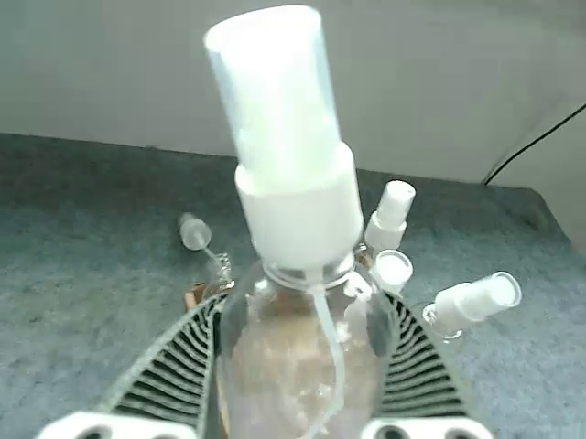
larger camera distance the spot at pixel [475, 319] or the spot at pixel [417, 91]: spot at pixel [417, 91]
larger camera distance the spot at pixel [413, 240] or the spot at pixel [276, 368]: spot at pixel [413, 240]
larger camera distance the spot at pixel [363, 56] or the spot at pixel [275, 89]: spot at pixel [363, 56]
